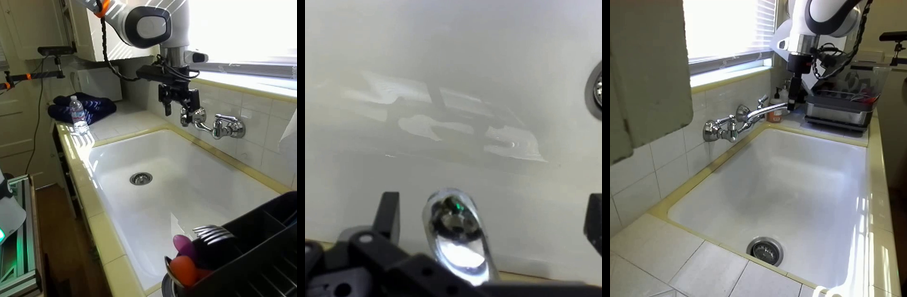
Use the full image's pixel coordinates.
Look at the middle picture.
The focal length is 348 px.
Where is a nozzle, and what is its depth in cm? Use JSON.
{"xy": [459, 237], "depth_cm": 16.3}
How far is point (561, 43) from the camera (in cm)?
49.0
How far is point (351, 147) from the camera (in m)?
0.53
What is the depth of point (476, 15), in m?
0.47
